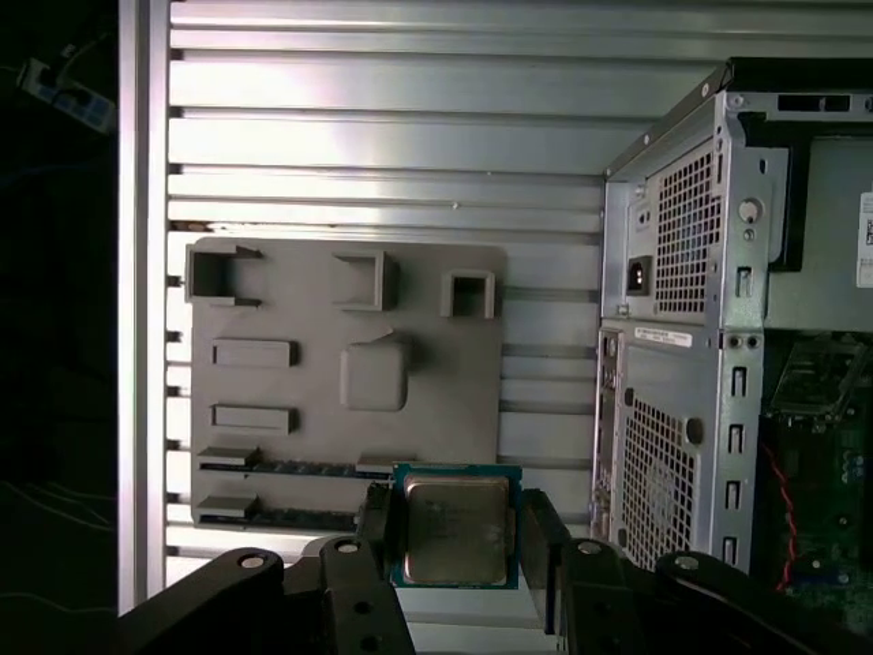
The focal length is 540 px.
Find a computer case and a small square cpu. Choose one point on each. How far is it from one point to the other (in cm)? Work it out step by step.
Computer case: pixel (682, 232), depth ≈ 27.4 cm
Small square cpu: pixel (456, 526), depth ≈ 15.3 cm
Gap in the image plane ≈ 16.1 cm
Depth gap = 27.4 - 15.3 = 12.1 cm
Distance = sqrt(gap in the image plane^2 + depth gap^2) = sqrt(16.1^2 + 12.1^2) = 20.1 cm
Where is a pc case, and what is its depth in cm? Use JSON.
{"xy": [669, 341], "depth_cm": 25.0}
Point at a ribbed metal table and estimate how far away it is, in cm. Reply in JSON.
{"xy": [382, 152], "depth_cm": 37.5}
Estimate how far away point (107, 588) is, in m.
1.294
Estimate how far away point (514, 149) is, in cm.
37.1
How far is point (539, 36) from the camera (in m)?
0.365
